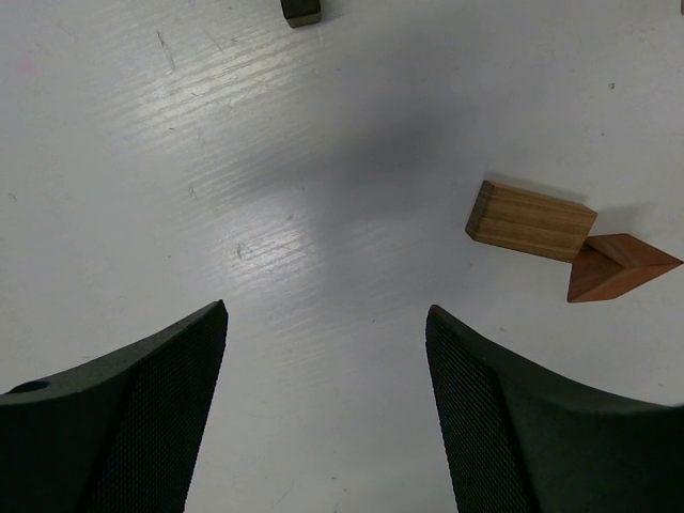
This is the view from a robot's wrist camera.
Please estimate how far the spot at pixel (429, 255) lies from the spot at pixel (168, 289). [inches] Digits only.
5.8

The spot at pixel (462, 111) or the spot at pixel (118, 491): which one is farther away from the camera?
spot at pixel (462, 111)

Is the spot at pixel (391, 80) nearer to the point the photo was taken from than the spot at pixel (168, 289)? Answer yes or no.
yes

